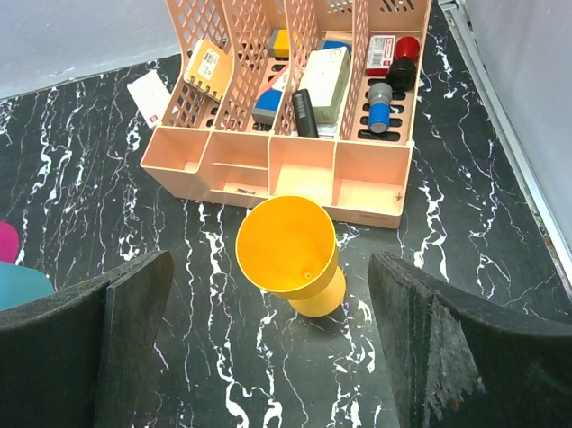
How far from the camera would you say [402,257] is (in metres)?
0.42

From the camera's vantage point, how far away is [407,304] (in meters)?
0.11

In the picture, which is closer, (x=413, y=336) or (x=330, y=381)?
(x=413, y=336)

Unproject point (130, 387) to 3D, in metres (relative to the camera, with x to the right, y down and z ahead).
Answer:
(-0.049, 0.054, 0.110)

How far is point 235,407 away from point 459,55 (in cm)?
56.9

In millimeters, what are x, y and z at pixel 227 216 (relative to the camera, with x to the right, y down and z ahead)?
(-82, 3, 495)

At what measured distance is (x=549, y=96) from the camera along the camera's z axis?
0.41m

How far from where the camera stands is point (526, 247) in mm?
399

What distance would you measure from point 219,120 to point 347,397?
1.190 ft

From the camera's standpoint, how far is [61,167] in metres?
0.60

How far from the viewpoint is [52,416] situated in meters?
0.07

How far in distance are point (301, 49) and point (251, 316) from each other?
0.36 meters

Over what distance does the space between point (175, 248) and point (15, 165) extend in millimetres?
377

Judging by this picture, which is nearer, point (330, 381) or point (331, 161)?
point (330, 381)

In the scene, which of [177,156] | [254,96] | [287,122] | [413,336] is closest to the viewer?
[413,336]

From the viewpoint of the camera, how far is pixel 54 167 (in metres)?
0.60

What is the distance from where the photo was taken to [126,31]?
2.081 feet

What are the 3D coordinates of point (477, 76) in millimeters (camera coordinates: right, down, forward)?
(276, -198, 507)

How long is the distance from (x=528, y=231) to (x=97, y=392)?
456mm

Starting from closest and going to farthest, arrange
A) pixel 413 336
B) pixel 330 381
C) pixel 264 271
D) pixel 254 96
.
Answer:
pixel 413 336 < pixel 264 271 < pixel 330 381 < pixel 254 96

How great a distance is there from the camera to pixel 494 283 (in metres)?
0.39

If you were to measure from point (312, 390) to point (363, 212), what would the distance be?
208 millimetres

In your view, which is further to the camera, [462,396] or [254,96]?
[254,96]
